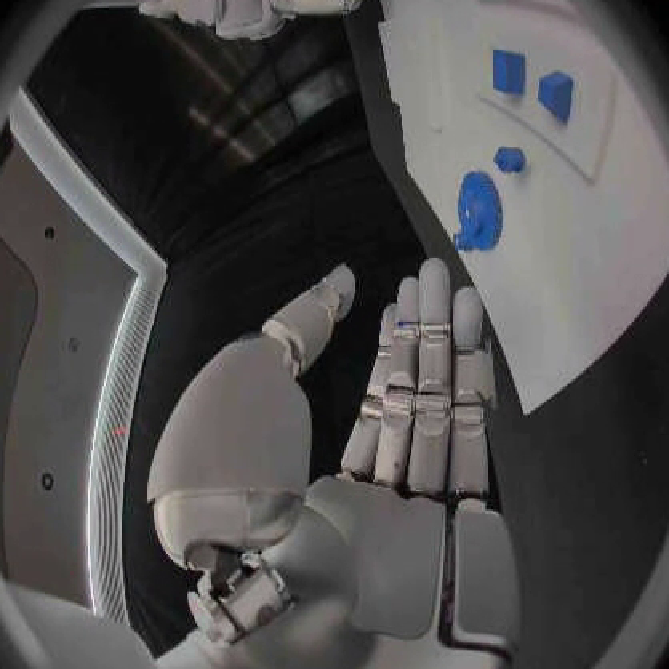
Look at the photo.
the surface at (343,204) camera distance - 99 centimeters
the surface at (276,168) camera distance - 119 centimeters
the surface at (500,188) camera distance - 13 centimeters
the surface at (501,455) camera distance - 23 centimeters
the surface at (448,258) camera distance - 32 centimeters
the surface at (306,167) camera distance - 116 centimeters
